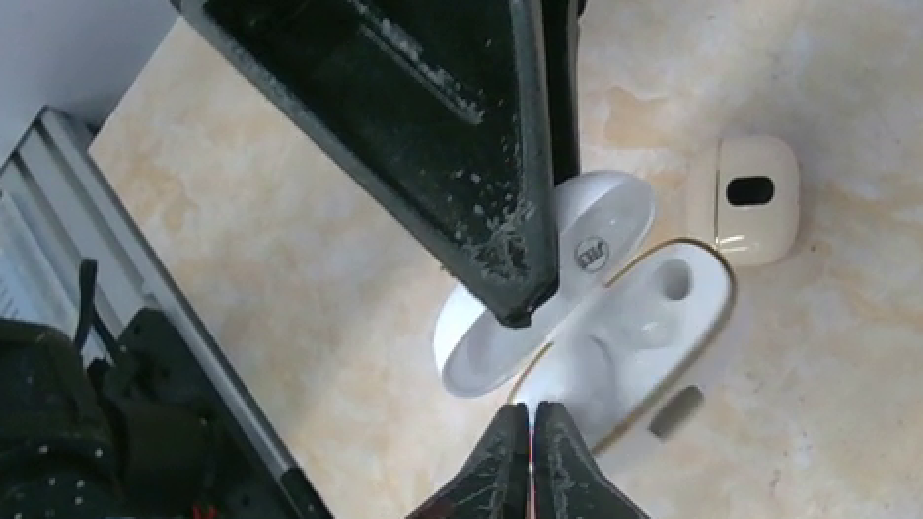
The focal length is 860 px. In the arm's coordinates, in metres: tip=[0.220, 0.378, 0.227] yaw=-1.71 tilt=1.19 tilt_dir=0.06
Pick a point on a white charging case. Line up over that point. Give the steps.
White charging case: pixel (622, 340)
Going straight down, the gripper lands at: (784, 489)
Error right in the picture ~ 0.011 m (as if seen from straight overhead; perspective puts the point's pixel left of the landing spot)
Error up in the picture ~ 0.017 m
Picture right, in the arm's axes = (cos(yaw), sin(yaw)) = (cos(-1.71), sin(-1.71)) = (-0.139, -0.990)
Picture up, in the arm's axes = (-sin(yaw), cos(yaw)) = (0.990, -0.139)
Move = error right * picture right + error up * picture up = 0.011 * (-0.139, -0.990) + 0.017 * (0.990, -0.139) = (0.015, -0.013) m
New position = tip + move = (0.220, 0.378) + (0.015, -0.013) = (0.235, 0.365) m
Length of the move = sqrt(0.015**2 + (-0.013)**2) = 0.01985 m
Lined up before the move (within 0.02 m)? 0.01985 < 0.02, so yes
